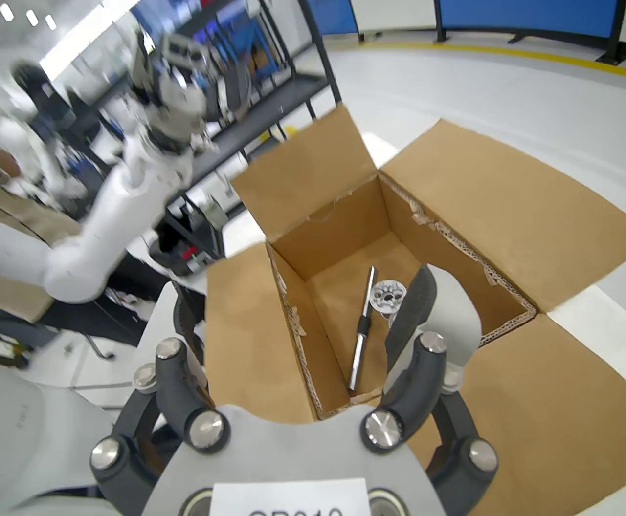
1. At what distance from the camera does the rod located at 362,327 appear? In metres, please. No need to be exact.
It's about 0.41m away.
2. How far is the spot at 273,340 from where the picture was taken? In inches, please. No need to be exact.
About 12in.
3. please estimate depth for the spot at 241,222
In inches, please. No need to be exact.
About 31in from the camera.
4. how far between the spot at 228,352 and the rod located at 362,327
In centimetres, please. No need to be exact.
Looks like 22cm.
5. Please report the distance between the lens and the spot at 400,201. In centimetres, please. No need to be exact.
About 37cm from the camera.
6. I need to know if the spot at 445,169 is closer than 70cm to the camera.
yes
